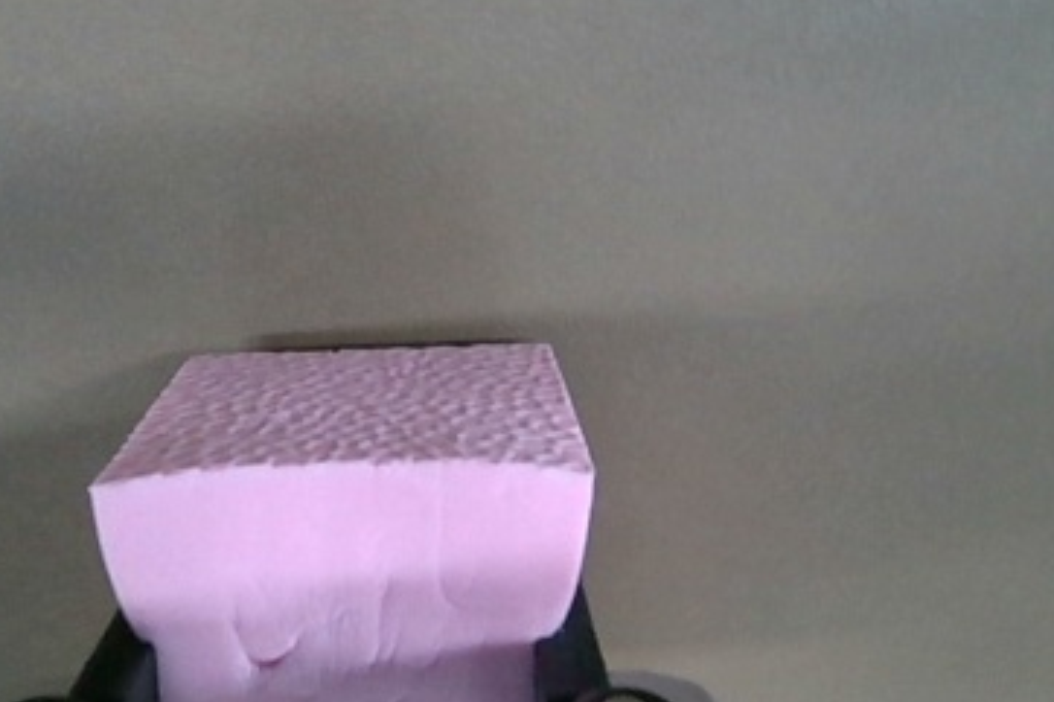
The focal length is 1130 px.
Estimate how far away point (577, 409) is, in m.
0.20
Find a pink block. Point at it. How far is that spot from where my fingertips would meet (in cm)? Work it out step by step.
Where the fingertips would meet: at (357, 616), depth ~ 16.4 cm
Pink block: at (345, 534), depth ~ 12.9 cm
Forward = object depth - fingertip depth = 12.9 - 16.4 = -3.5 cm
Right of the fingertips ~ 0.1 cm
Down from the fingertips ~ -2.2 cm
Distance = sqrt(forward**2 + right**2 + down**2) = sqrt((-3.5)**2 + 0.1**2 + (-2.2)**2) = 4.1 cm
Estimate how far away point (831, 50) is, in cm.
18.9
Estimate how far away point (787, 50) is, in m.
0.19
